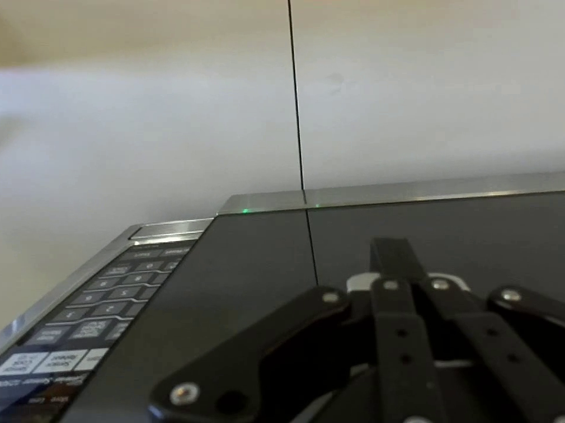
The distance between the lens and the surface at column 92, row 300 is 0.26 m.
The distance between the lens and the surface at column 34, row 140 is 0.40 m.
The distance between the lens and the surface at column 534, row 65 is 0.32 m.
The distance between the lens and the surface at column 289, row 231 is 0.31 m.
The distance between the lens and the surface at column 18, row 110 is 0.39 m.
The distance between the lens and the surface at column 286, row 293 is 0.23 m.
